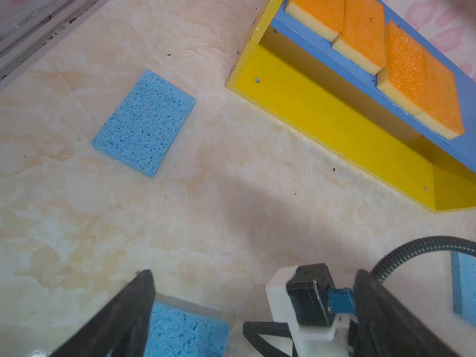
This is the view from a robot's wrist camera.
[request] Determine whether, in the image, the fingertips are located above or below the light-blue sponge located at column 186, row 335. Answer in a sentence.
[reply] In the image, the fingertips are above the light-blue sponge located at column 186, row 335.
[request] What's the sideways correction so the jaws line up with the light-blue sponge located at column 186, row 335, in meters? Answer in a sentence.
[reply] The lateral move that lines the hand up with the light-blue sponge located at column 186, row 335 is 0.066 m to the left.
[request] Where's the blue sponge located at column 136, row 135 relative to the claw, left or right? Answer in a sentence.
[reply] Aligning the TCP with the blue sponge located at column 136, row 135 requires a shift to the left.
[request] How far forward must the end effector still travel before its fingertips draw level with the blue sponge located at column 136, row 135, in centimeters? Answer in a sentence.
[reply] Projected onto the approach axis, the distance from the fingertips to the blue sponge located at column 136, row 135 comes to 20.0 cm.
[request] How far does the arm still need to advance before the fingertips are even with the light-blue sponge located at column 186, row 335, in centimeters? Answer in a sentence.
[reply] To be level with the light-blue sponge located at column 186, row 335, the gripper must still advance 7.3 cm.
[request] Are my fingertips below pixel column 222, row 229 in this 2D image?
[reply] Yes.
